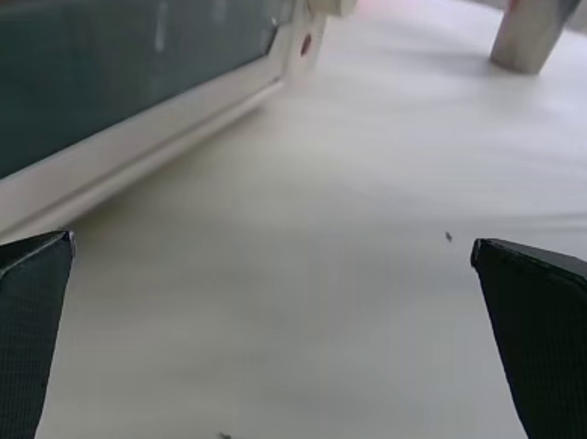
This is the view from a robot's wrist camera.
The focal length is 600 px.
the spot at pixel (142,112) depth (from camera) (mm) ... 203
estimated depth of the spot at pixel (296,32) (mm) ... 314
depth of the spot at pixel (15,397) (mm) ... 72
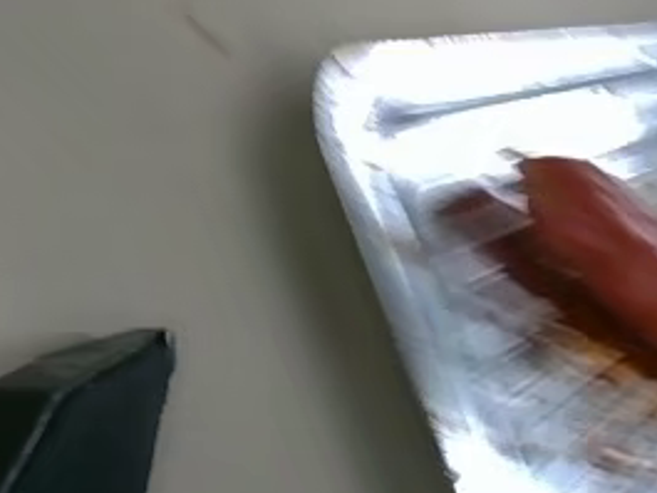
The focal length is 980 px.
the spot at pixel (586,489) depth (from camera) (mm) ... 151
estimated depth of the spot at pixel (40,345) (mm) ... 101
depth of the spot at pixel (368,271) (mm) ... 134
